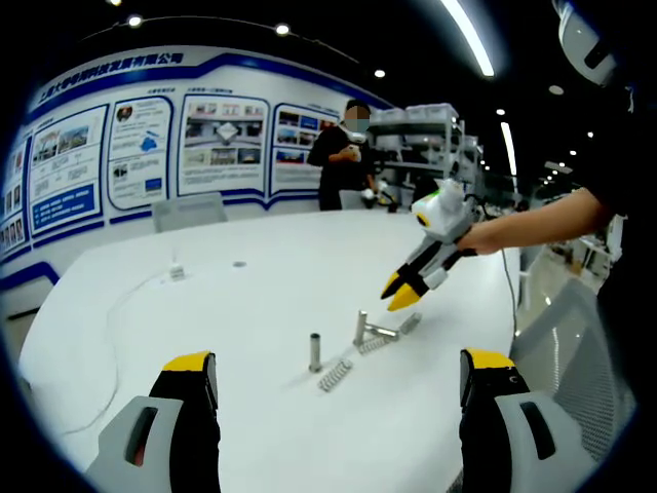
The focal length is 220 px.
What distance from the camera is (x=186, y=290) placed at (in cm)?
38.3

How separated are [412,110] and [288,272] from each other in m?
2.599

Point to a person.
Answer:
(344, 154)

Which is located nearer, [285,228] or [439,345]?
[439,345]

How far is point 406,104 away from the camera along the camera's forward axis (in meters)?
3.347

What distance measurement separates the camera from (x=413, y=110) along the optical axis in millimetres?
2103

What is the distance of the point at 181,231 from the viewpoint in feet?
2.648

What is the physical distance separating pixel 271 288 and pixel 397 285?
0.838ft

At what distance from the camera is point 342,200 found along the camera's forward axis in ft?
5.095

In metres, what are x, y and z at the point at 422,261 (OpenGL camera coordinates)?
(0.138, -0.015, -0.325)

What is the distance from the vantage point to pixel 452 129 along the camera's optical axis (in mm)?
1970

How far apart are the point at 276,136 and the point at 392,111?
4.965 feet

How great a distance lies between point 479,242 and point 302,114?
260.3cm

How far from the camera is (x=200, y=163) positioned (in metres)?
1.678

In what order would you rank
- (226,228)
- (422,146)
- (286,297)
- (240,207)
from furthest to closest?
(422,146) > (240,207) > (226,228) > (286,297)

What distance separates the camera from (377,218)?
4.315 ft

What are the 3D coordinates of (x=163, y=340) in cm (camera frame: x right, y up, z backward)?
(-26.5, -13.7, -23.7)

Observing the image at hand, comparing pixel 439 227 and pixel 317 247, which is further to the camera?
pixel 317 247
